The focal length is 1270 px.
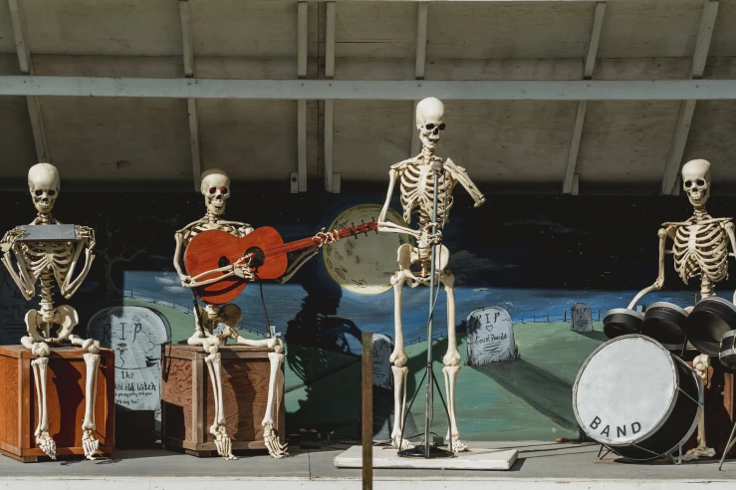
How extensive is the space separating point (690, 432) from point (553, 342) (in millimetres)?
2007

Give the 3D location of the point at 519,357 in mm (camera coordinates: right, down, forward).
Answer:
(1234, 913, 10380)

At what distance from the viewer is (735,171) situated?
10.4 meters

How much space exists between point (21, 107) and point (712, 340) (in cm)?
544

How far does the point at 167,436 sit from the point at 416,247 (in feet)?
7.80

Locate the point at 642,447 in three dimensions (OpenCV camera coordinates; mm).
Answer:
(1842, 1358, 8534)

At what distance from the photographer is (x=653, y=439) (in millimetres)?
8534

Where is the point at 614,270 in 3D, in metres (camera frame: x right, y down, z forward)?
(2.03, 0.21, 10.47)

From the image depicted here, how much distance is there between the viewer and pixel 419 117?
29.2ft

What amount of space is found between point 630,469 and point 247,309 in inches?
137

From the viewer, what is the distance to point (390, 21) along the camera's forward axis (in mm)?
9326

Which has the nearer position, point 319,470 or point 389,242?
point 319,470

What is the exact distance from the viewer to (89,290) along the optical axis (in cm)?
1034

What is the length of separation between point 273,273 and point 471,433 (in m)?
2.22

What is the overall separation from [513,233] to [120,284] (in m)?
3.24

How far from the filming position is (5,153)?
10110 mm

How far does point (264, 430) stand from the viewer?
907 cm

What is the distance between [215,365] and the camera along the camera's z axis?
8.99 m

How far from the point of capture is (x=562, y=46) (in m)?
9.54
